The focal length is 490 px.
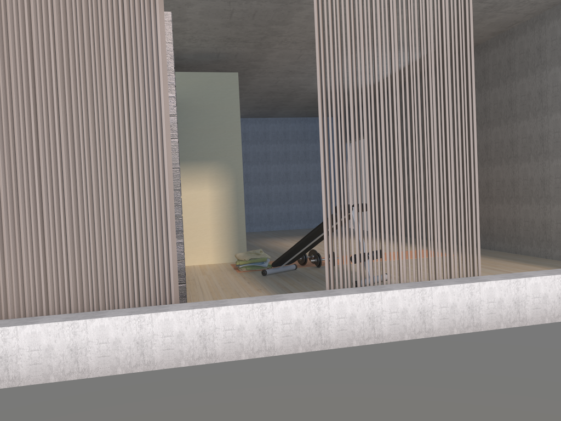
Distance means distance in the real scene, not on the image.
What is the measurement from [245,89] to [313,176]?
403 cm

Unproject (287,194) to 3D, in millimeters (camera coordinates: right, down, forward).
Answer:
(170, -400, 12031)

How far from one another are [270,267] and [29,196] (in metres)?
3.38

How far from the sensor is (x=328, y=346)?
9.34 ft

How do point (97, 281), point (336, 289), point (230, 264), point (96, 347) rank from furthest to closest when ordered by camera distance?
point (230, 264) > point (336, 289) > point (97, 281) > point (96, 347)

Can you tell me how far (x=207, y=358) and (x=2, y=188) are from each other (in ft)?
4.75

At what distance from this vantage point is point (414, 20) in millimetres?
5491

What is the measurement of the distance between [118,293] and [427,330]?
1.87 m

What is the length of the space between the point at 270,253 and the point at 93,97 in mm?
4787

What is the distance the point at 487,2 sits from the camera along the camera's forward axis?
16.6 ft

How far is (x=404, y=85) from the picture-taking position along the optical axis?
8.64 meters

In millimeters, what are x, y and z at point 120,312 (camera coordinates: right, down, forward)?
(-877, 561, 2667)

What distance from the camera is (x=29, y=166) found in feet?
8.74

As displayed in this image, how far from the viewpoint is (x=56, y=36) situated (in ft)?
8.80

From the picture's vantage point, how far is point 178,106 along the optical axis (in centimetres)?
628

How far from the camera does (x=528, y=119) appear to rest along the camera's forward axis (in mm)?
5725

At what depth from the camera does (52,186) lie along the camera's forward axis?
2.71m

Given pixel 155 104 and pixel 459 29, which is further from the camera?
pixel 459 29

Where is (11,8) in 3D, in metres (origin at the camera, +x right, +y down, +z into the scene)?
(-1.46, -1.10, 2.64)

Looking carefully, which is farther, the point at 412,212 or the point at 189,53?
the point at 189,53

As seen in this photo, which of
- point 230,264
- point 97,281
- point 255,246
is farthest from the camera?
point 255,246

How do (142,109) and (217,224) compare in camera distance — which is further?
(217,224)

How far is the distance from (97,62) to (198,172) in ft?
11.9
